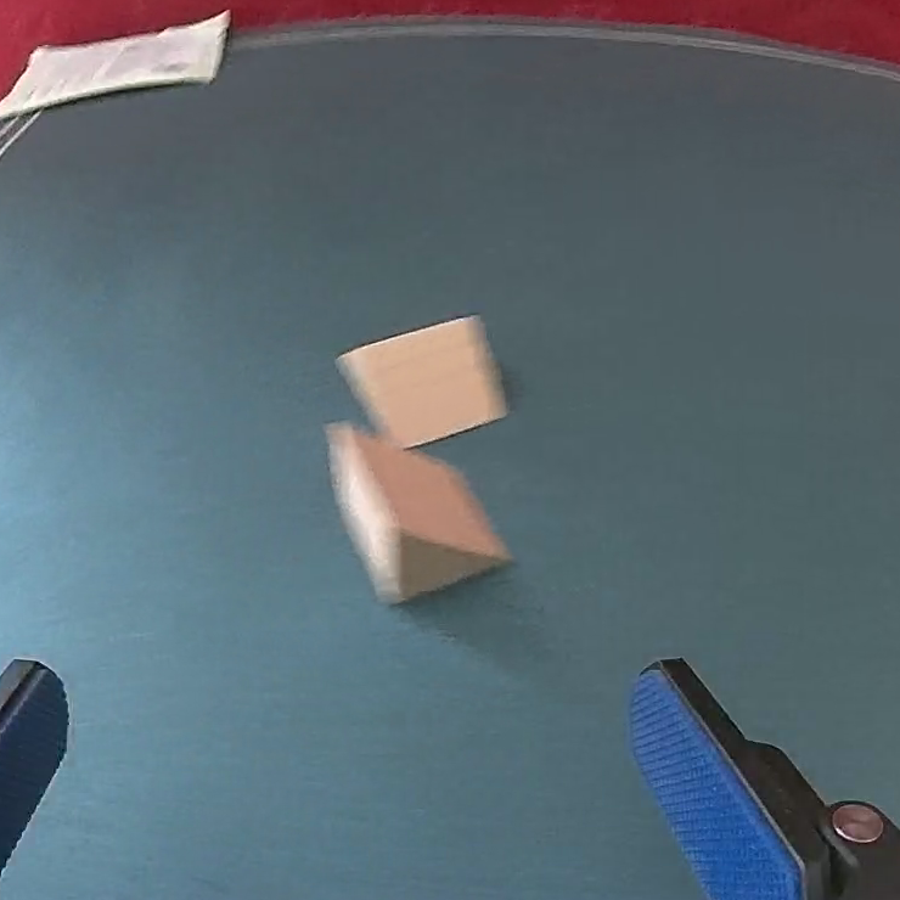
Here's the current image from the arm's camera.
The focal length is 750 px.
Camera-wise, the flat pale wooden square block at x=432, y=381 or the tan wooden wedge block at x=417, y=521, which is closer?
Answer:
The tan wooden wedge block.
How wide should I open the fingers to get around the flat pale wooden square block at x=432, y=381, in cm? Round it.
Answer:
Roughly 4cm.
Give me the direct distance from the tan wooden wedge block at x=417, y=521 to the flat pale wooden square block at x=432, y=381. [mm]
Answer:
Roughly 53mm.
